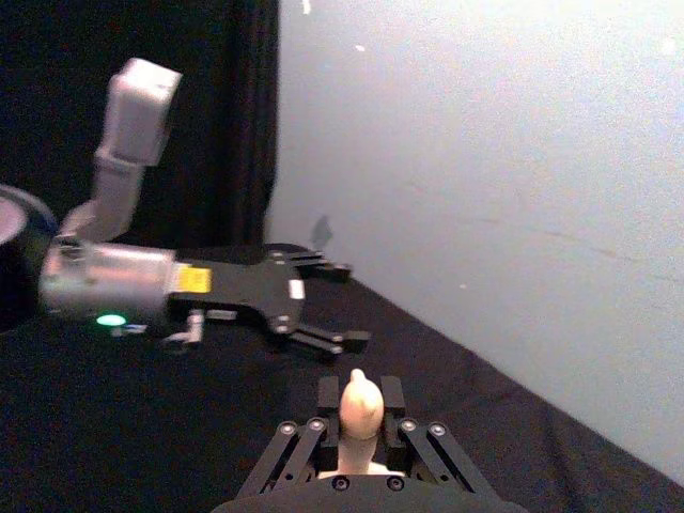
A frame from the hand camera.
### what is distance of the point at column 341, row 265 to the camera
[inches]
It's about 14.9 inches away.

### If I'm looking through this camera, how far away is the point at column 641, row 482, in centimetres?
Estimated at 36.0 centimetres.

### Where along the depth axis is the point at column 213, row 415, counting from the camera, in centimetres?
The point at column 213, row 415 sits about 37.8 centimetres away.

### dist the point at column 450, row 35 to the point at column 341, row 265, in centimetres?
Around 35.5 centimetres.

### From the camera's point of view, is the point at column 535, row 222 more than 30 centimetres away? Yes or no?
yes

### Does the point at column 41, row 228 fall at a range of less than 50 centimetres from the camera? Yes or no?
yes

